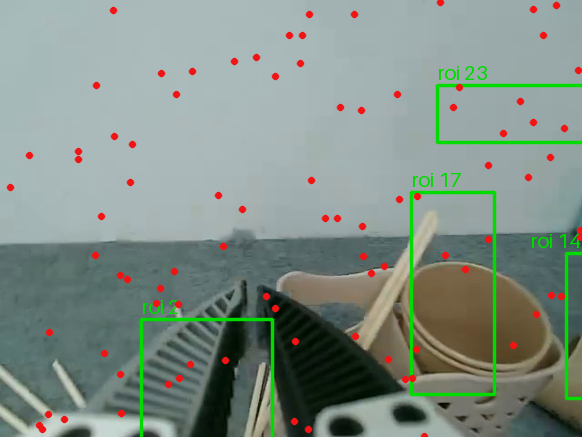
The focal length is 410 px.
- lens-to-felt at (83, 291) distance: 43.1 centimetres
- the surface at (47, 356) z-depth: 36.6 centimetres
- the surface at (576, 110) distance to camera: 47.9 centimetres
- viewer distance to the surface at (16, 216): 47.6 centimetres
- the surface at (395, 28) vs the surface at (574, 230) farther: the surface at (574, 230)
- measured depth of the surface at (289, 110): 44.7 centimetres
